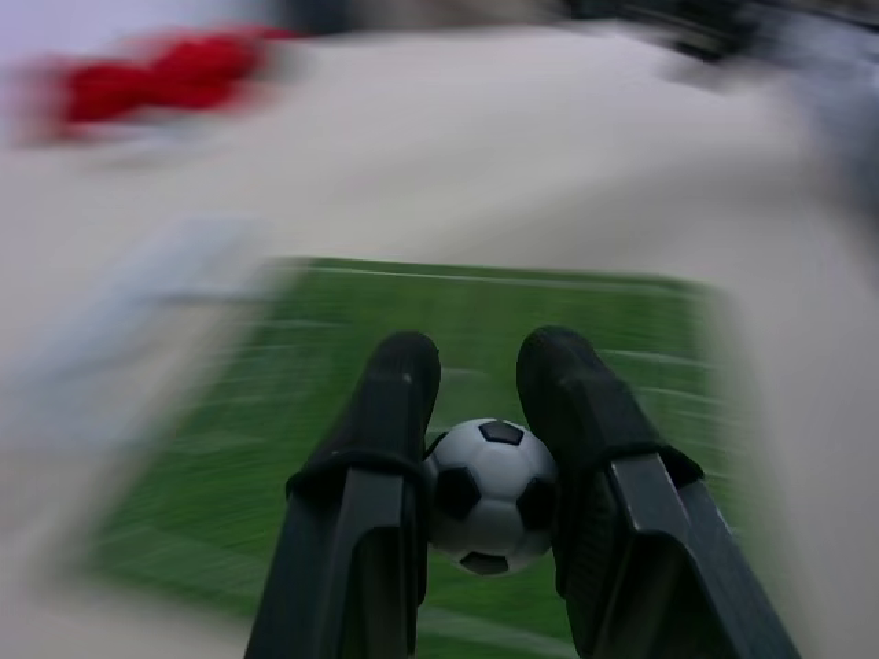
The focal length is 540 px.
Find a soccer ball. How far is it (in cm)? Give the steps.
Pixel: (492, 496)
Edges: (491, 419), (491, 574)
Apparent span = 574 - 419 = 155 px
Physical span: about 2.2 cm
Distance = focal length * physical span / apparent span = 540 * 2.2 / 155 = 7.7 cm
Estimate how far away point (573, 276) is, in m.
0.28
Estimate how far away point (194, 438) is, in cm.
22.7
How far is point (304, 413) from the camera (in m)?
0.23
